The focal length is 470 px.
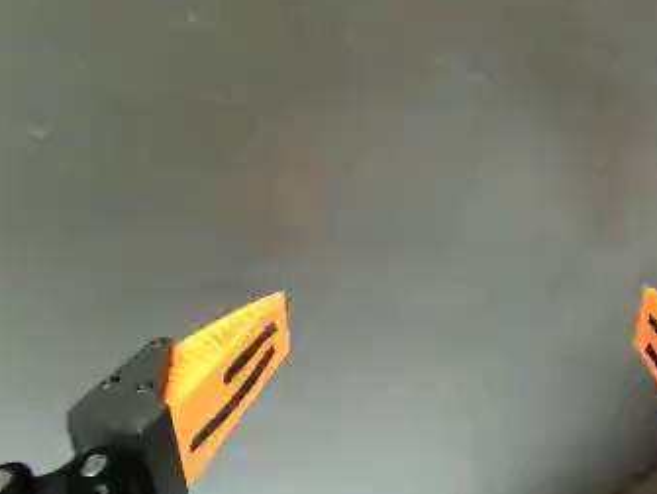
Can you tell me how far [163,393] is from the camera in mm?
141

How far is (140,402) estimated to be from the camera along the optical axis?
0.132m

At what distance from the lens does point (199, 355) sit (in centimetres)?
15.5

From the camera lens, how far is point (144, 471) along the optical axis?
0.130 m
